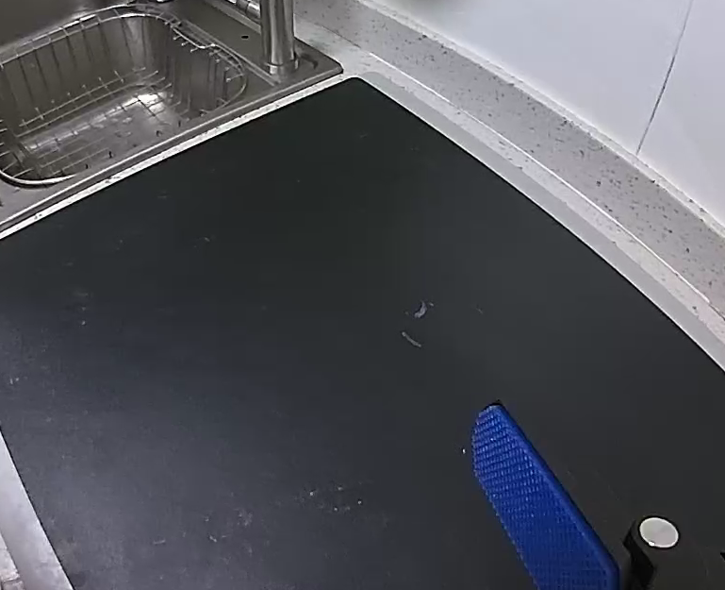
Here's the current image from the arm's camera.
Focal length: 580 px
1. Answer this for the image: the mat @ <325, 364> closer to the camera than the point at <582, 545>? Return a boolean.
false
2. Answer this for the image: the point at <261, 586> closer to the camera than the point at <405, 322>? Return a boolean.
true
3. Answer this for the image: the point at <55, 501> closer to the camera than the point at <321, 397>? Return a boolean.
true
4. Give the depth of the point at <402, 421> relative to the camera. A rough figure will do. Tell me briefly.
36 centimeters or so.
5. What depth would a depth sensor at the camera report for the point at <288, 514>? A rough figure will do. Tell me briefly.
I'd say 32 centimeters.
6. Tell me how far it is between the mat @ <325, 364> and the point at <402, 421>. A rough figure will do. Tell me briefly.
approx 6 centimeters
